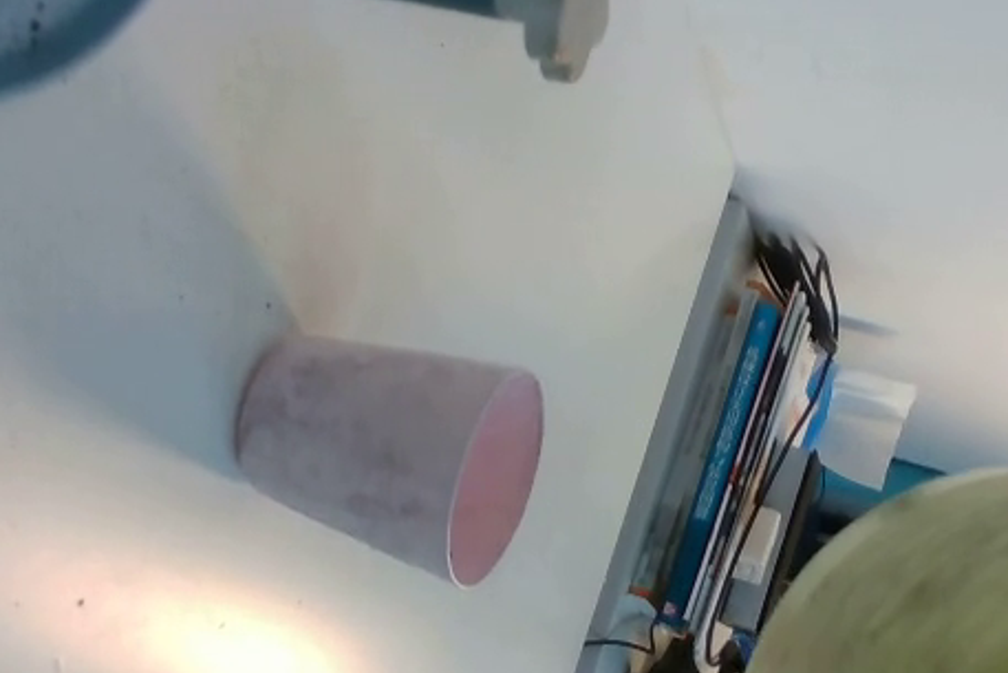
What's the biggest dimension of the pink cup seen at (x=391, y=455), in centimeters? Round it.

roughly 11 centimeters

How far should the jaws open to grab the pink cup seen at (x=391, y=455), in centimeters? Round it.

roughly 7 centimeters

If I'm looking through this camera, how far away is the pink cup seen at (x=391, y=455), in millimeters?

roughly 426 millimeters

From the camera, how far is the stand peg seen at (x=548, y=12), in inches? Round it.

roughly 10 inches

